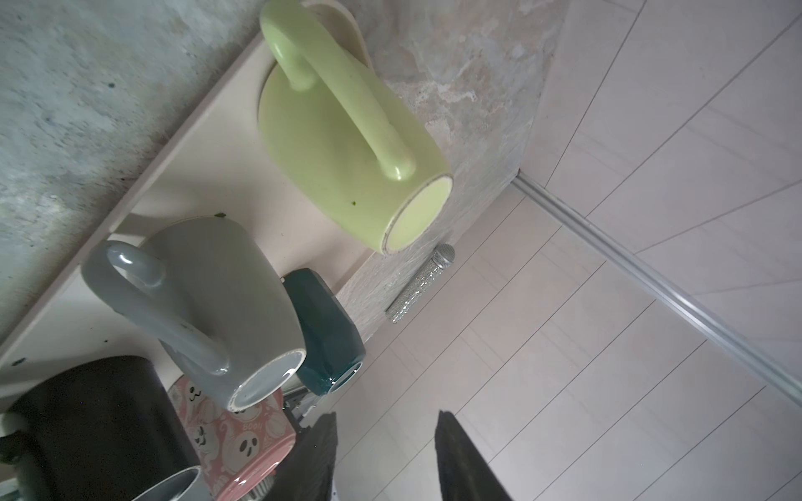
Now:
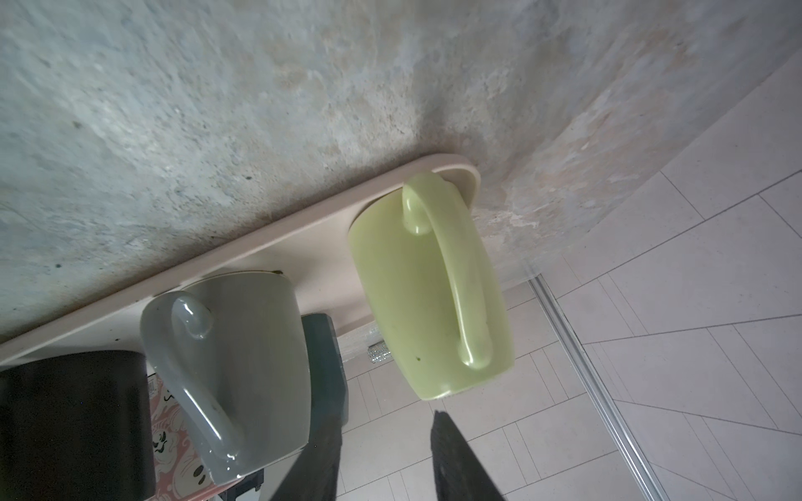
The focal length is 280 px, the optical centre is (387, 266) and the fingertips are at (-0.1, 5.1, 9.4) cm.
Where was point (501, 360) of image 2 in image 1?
[430, 166]
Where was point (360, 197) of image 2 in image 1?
[235, 72]
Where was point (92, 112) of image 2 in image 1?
out of view
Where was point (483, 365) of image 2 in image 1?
[407, 172]
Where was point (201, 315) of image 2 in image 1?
[146, 261]
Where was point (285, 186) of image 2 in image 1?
[159, 90]
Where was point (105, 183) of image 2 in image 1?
out of view
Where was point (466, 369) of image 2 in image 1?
[396, 185]
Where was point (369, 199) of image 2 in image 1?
[246, 73]
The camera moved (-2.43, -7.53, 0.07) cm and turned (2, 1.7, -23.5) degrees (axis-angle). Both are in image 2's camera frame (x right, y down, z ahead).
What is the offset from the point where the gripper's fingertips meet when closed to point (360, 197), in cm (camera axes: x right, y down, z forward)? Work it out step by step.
In image 1: (235, 72)
Lens distortion: small
Without the rotation = (235, 72) rotated by (-2, -1.7, 23.5) degrees = (316, 39)
Parallax in y = 39 - 197 = -158 px
Pixels from centre = 39 - 266 = -227 px
Depth = (focal length * move down - pixels from centre * move ahead) / parallax = (280 * (-7.53) - (-227) * 0.07) / (-158) = (-2108.4 - (-15.89)) / (-158) = -2092.51 / (-158) = 13.2 cm
Right of the camera ~ -1.3 cm
Down from the camera ~ -3.0 cm
From the fingertips = (right, down, depth) - fingertips = (-1.3, -3.0, 13.2) - (-0.1, 5.1, 9.4) = (-1.2, -8.1, 3.8) cm
Is that point where the fingertips would close? no
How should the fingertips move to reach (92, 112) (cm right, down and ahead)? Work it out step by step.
In image 1: out of view, so can't triangulate
Depth by eye ~ 8.0 cm
Right of the camera ~ -8.5 cm
Down from the camera ~ -4.1 cm
From the fingertips = (right, down, depth) - fingertips = (-8.5, -4.1, 8.0) - (-0.1, 5.1, 9.4) = (-8.4, -9.2, -1.4) cm
Is that point where the fingertips would close? no
